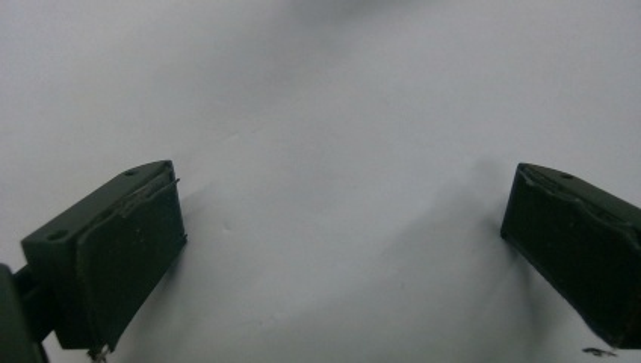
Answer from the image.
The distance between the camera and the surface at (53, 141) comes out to 10.6 cm.
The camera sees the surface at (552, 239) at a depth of 6.6 cm.
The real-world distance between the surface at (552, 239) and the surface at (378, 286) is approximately 4.3 cm.
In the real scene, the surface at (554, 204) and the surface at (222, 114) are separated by 9.6 cm, point to point.
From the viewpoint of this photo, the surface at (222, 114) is 11.1 cm away.
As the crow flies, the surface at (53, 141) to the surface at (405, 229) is 11.5 cm.
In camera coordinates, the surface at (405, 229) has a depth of 9.6 cm.
